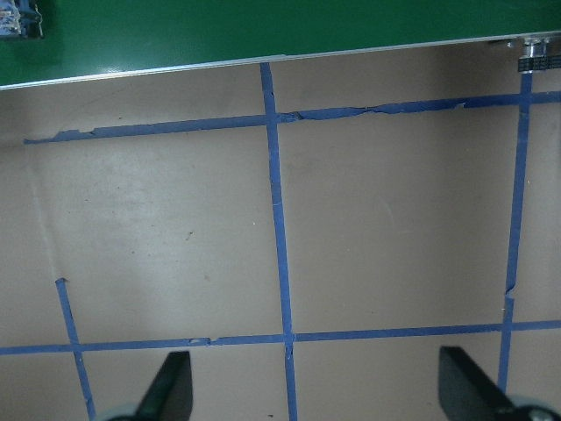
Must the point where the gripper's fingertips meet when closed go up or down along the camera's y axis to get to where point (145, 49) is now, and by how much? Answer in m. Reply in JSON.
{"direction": "up", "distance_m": 0.181}

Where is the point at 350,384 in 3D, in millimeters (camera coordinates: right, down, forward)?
(79, 203, 476)

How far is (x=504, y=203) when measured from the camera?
0.409 metres

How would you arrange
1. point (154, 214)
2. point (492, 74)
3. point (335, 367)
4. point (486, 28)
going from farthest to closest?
point (335, 367), point (154, 214), point (492, 74), point (486, 28)

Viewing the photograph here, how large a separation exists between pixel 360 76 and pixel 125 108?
0.228 metres

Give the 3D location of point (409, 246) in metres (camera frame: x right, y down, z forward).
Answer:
(0.133, 0.038, 0.426)

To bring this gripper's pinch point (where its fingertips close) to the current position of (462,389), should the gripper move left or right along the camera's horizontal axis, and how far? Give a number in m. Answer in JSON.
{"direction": "right", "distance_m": 0.044}

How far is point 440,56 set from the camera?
37.3 cm

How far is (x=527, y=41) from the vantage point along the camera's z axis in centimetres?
32.9

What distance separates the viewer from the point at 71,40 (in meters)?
0.313

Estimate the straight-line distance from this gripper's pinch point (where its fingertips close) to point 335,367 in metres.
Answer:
0.337

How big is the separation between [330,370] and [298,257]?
0.145 metres

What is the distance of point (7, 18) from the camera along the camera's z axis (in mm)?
294

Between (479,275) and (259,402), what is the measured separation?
0.291 m

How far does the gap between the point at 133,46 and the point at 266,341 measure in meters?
0.329

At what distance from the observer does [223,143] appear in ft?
1.325

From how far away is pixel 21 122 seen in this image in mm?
406

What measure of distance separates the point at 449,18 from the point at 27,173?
41.7cm

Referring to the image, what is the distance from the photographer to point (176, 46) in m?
0.311

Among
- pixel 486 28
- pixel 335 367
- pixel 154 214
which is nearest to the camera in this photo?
pixel 486 28

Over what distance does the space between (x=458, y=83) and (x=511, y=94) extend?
0.051m

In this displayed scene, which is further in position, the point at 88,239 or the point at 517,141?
the point at 88,239

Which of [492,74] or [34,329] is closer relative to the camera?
[492,74]

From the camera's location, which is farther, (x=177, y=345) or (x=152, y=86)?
(x=177, y=345)

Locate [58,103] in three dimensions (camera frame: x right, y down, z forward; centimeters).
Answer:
(-22.0, -10.5, 39.9)

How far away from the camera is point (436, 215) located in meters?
0.416

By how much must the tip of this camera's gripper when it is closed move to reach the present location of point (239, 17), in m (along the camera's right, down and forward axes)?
(-0.044, -0.202, 0.144)
